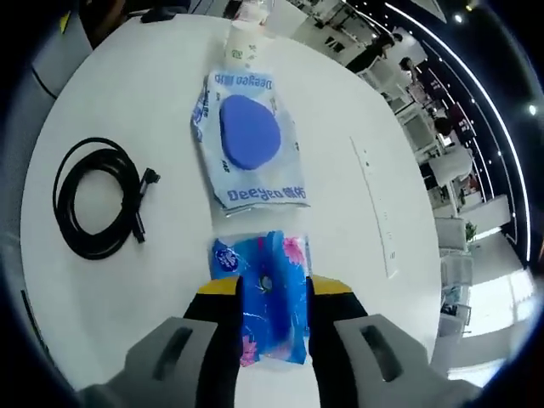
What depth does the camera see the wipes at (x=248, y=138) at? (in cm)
19.9 cm

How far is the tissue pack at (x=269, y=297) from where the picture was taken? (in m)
0.142 m

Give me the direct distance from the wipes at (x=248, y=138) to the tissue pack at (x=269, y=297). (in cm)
16.9 cm

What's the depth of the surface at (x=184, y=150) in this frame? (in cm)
17.0 cm

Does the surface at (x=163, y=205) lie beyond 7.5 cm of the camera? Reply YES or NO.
YES

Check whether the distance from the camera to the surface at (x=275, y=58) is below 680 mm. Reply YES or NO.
YES

